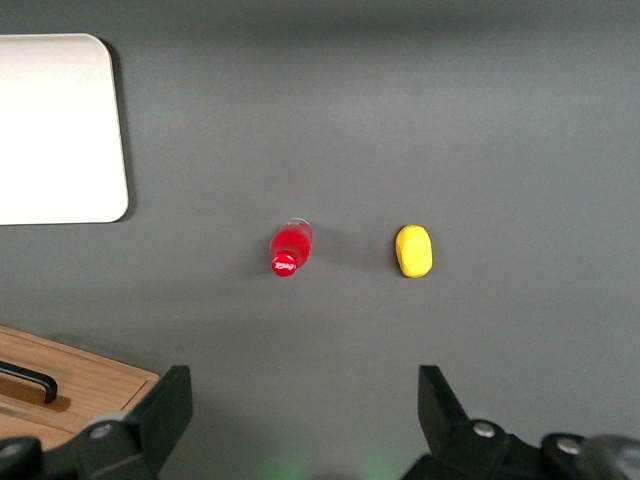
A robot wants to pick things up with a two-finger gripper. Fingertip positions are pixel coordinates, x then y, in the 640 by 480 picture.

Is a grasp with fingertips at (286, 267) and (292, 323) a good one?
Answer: No

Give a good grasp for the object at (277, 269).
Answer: [[259, 249], [313, 261]]

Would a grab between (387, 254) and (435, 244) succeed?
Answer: Yes

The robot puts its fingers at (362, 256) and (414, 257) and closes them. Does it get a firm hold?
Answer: No

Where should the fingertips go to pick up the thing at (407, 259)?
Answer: [[389, 253], [433, 246]]

